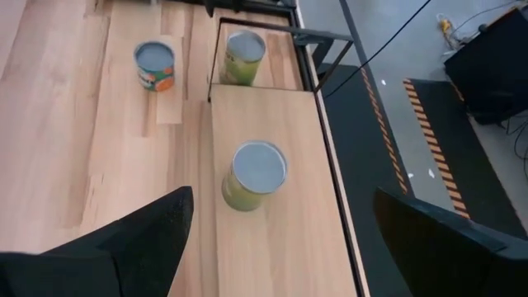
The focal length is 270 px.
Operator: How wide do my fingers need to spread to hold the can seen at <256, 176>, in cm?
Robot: 6.1 cm
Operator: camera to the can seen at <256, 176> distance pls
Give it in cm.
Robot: 31.7 cm
